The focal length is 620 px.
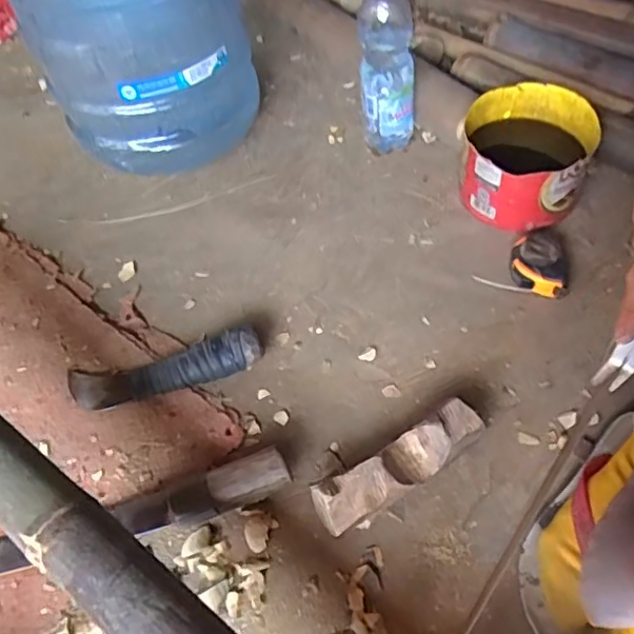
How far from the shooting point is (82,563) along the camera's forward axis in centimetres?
43.2

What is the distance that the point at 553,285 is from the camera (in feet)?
2.140

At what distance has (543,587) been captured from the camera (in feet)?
1.629

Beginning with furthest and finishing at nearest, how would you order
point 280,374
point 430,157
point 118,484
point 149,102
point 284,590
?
point 430,157 → point 149,102 → point 280,374 → point 118,484 → point 284,590

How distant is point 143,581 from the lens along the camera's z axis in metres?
0.430

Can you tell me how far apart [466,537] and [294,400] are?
0.209 meters

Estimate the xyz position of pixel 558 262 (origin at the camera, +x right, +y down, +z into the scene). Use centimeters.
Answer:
(25.8, -5.8, 65.7)

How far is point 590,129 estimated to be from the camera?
2.259ft

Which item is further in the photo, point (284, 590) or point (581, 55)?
point (581, 55)

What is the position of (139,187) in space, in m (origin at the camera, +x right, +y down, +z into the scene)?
(-0.232, -0.169, 0.819)

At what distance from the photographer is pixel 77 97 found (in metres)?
0.744

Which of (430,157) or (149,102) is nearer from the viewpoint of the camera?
(149,102)

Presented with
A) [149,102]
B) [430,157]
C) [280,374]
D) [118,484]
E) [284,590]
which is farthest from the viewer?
[430,157]

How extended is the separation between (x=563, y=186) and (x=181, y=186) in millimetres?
466

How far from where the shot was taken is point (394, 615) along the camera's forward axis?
510 mm

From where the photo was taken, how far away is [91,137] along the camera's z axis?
791 mm

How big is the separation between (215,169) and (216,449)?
15.57 inches

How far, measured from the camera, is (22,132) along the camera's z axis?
0.919 meters

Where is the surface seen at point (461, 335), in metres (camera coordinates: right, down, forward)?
(0.154, 0.020, 0.654)

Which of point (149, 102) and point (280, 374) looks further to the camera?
point (149, 102)

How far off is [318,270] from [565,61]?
17.31 inches

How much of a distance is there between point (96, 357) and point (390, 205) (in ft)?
1.273

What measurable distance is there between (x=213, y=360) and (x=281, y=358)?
0.073 m
